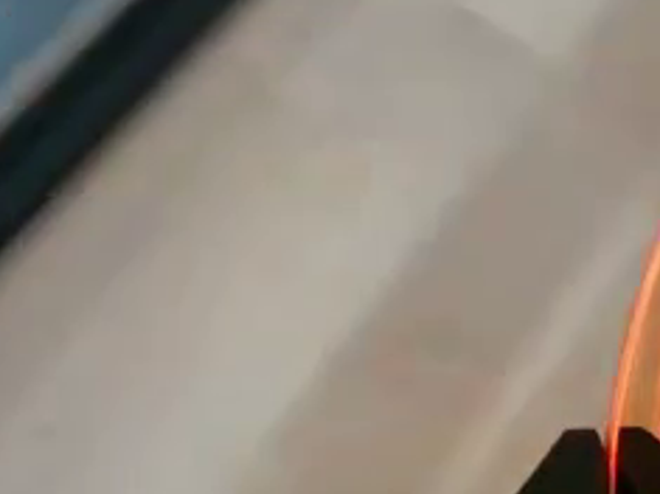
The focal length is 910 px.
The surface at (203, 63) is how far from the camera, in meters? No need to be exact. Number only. 0.32
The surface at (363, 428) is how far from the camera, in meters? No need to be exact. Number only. 0.28
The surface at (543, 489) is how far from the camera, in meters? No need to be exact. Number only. 0.08
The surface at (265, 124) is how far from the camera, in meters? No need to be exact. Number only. 0.31
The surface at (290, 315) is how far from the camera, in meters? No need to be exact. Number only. 0.29
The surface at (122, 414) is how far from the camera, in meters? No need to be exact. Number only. 0.28
